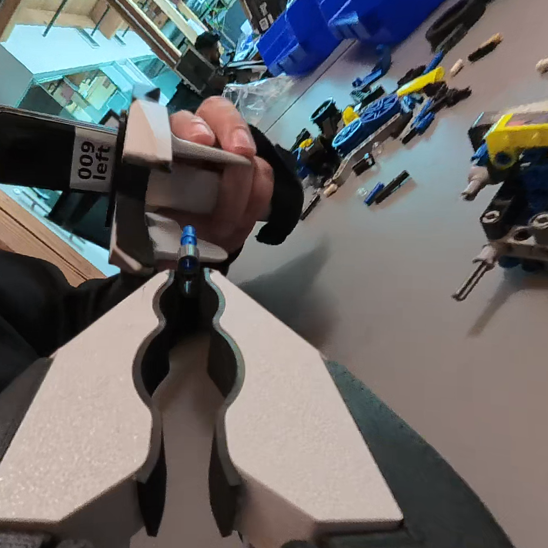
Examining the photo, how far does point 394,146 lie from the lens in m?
0.35

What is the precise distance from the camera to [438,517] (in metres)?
0.07

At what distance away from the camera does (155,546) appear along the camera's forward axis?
0.20 m

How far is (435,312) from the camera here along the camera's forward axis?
198 millimetres

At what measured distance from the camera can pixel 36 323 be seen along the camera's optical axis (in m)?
0.38

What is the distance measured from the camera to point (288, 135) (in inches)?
25.20

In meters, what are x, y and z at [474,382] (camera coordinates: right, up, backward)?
(0.064, -0.038, -0.161)

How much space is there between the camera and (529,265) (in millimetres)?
178

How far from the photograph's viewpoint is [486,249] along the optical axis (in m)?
0.18

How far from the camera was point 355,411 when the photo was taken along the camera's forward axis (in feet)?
0.28
